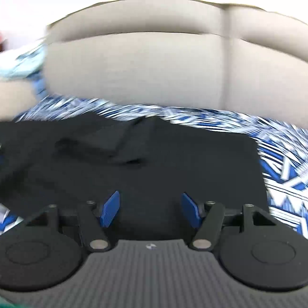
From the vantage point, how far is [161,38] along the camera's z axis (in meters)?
0.45

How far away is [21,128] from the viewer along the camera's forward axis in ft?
1.04

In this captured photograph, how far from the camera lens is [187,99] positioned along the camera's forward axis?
1.638 feet

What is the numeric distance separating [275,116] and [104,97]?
1.787 feet

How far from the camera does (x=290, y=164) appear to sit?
25.5 centimetres

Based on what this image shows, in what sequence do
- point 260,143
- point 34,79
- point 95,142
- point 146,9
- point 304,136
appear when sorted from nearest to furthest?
point 95,142 → point 260,143 → point 304,136 → point 146,9 → point 34,79

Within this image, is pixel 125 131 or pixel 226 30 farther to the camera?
pixel 226 30

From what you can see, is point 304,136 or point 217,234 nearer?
point 217,234

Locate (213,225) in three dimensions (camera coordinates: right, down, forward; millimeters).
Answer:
(26, 32, 72)

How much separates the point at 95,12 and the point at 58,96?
33.9cm

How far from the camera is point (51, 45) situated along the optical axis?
531mm

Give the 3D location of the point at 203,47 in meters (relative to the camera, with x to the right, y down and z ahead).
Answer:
(0.146, -0.311, 0.443)

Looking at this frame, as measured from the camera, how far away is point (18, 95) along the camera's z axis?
0.46 metres

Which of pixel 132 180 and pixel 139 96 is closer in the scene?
pixel 132 180

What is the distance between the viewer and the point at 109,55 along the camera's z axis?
475 mm

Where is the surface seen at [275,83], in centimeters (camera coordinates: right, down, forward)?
(37.0, -21.1, 41.7)

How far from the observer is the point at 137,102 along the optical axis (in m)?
0.52

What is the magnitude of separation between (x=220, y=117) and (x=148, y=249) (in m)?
0.43

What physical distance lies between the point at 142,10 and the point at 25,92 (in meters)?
0.49

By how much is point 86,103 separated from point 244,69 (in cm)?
50.1

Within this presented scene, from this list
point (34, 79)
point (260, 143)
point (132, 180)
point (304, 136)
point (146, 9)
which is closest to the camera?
point (132, 180)

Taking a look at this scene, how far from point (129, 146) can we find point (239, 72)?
0.41 m

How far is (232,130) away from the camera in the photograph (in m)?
0.36
